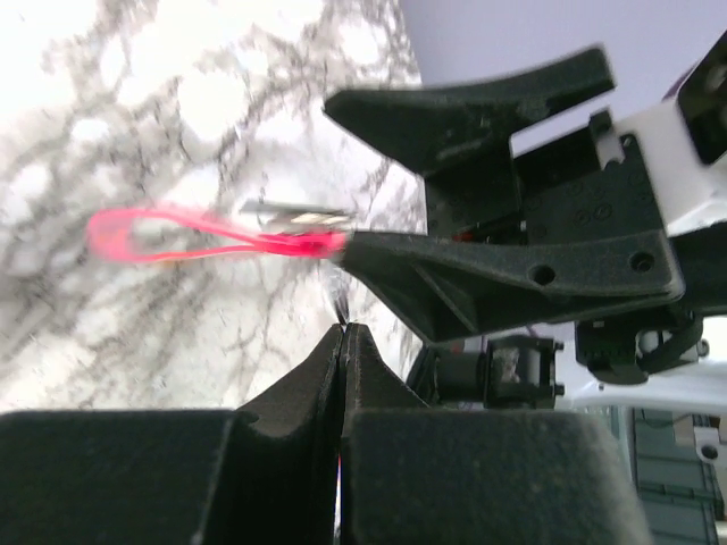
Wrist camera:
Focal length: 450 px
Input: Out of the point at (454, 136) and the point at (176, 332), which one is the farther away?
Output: the point at (176, 332)
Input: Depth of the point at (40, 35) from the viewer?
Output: 8 in
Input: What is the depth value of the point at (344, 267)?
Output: 7 in
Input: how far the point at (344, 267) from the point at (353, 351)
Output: 2 in
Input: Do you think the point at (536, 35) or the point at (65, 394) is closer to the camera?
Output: the point at (65, 394)
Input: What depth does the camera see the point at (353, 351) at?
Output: 4 in
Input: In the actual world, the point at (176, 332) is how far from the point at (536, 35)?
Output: 22 in
